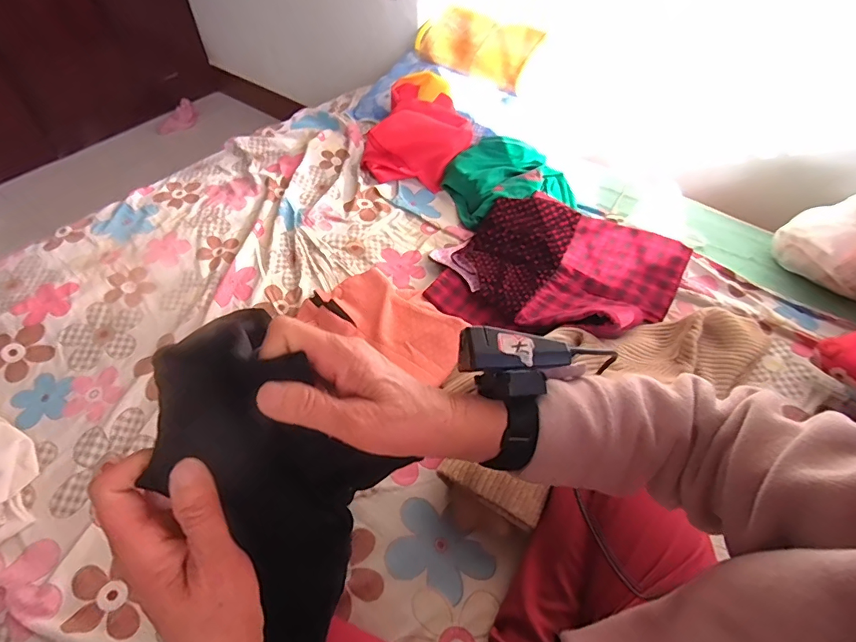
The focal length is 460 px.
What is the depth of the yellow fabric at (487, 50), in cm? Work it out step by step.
Opposite edges: (425, 22), (528, 63)
True size ≈ 27.9 cm
Size in the image = √((528 − 425)² + (63 − 22)²) = 111 px
Depth = focal length × true size ÷ size in the image = 460 × 27.9 ÷ 111 = 115.6 cm
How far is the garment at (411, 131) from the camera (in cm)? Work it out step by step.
Opposite edges: (438, 74), (380, 183)
True size ≈ 29.5 cm
Size in the image = √((438 − 380)² + (183 − 74)²) = 123 px
Depth = focal length × true size ÷ size in the image = 460 × 29.5 ÷ 123 = 110.3 cm
